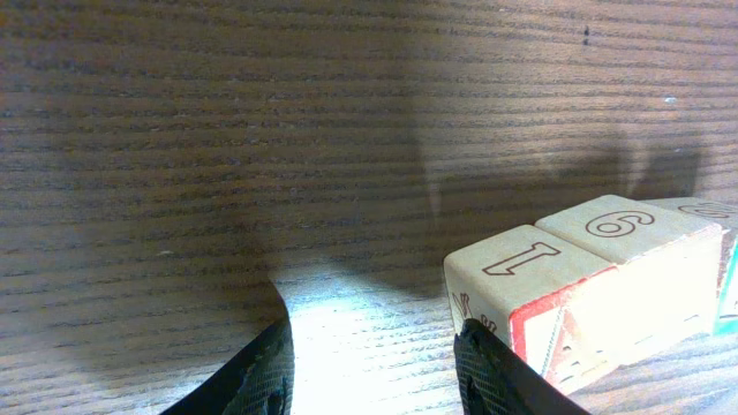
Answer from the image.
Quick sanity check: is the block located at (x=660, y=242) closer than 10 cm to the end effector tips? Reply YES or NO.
YES
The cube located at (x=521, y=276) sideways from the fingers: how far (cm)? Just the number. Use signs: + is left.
-3.5
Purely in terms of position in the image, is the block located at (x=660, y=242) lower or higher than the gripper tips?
higher
